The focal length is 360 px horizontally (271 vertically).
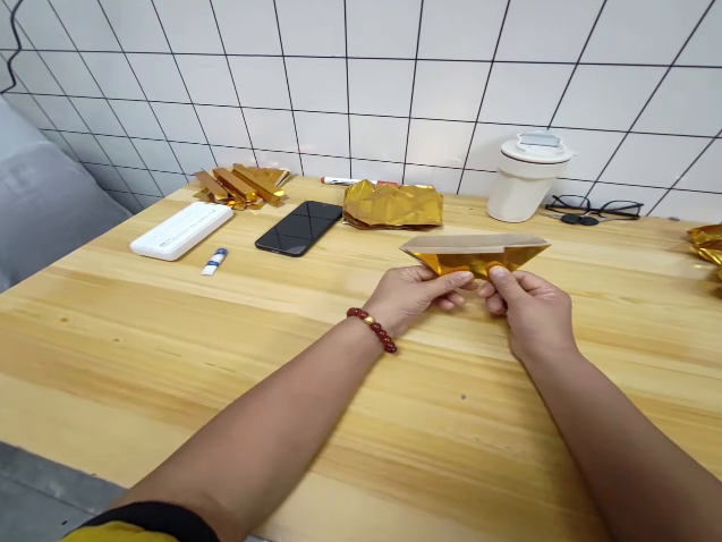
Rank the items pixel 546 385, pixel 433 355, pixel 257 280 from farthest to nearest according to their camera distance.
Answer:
pixel 257 280, pixel 433 355, pixel 546 385

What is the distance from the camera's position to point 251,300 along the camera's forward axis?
0.416 m

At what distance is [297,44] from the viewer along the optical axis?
1.555 feet

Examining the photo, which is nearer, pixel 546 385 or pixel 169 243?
pixel 546 385

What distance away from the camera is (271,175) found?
68.6 cm

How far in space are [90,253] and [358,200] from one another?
404 millimetres

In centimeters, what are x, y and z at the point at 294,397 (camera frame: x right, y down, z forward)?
(-5.1, 12.4, 28.1)

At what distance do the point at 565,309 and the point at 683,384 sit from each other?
0.155 meters

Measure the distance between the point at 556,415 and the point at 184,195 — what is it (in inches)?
26.28

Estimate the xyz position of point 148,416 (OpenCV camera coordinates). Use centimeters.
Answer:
(-18.6, 16.6, 32.7)

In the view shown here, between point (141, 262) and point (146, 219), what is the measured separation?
0.142 metres

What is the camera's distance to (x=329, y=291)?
43.6 cm

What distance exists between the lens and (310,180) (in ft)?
2.173

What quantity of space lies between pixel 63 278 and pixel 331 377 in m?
0.404

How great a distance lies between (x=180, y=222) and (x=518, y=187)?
19.12 inches

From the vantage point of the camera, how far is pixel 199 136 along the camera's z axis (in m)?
0.664

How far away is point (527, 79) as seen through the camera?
447 mm

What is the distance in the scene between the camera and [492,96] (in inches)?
18.65

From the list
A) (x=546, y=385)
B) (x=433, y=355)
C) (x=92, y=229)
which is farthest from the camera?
(x=92, y=229)

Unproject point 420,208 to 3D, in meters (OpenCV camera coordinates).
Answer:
(0.092, -0.132, 0.555)

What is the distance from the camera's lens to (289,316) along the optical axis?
0.396m

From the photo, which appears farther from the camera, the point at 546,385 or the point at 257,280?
the point at 257,280

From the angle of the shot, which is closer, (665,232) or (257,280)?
(257,280)
